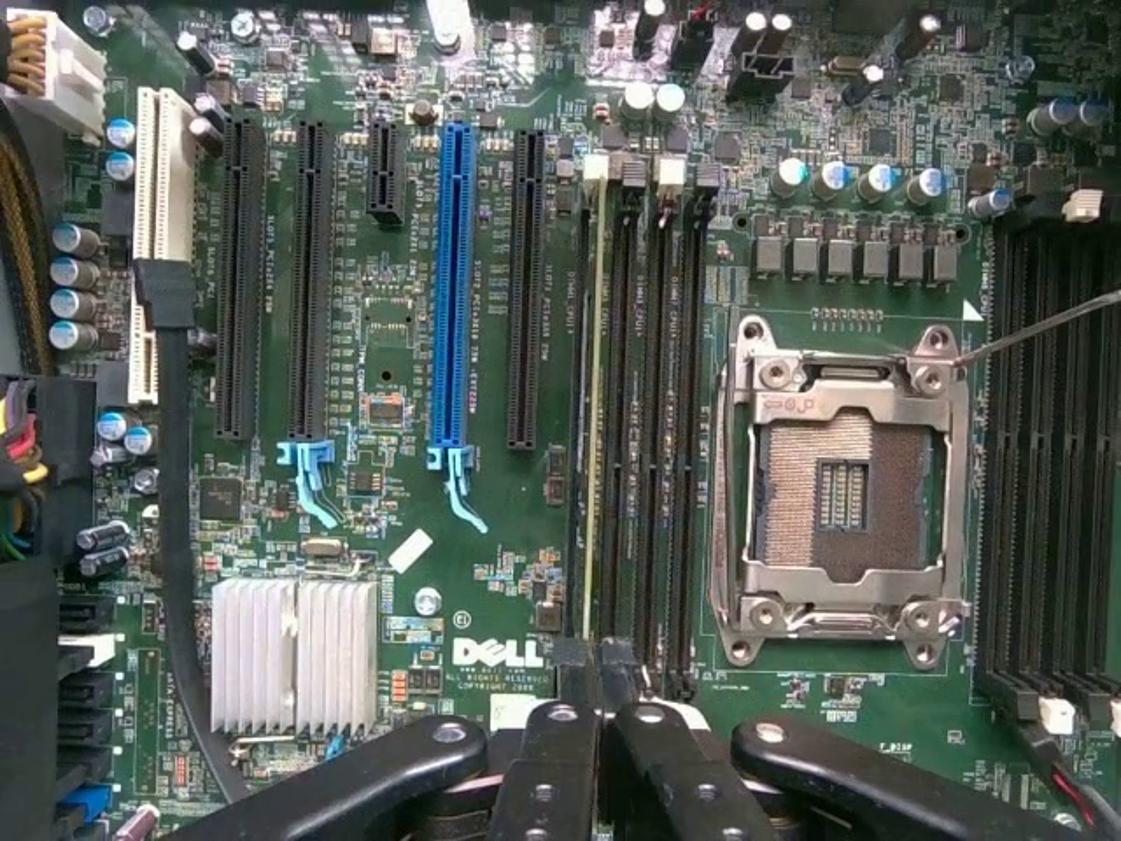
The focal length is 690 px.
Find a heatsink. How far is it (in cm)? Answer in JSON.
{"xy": [293, 661], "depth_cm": 19.3}
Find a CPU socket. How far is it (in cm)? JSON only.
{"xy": [843, 456], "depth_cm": 20.2}
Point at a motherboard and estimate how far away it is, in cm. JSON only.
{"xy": [438, 244], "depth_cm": 19.6}
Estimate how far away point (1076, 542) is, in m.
0.20
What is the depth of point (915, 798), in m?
0.09
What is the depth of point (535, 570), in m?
0.20
